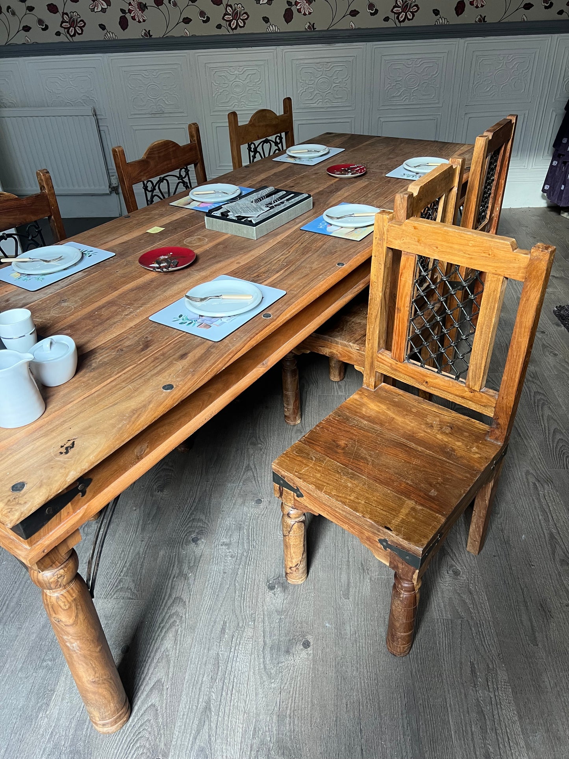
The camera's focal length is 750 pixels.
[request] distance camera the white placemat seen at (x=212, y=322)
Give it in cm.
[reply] Looks like 175cm.
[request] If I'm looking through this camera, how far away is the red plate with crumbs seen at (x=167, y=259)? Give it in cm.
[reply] Close to 205cm.
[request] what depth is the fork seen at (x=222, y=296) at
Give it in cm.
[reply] 182cm or so.
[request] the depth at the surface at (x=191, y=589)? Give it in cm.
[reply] 203cm, roughly.
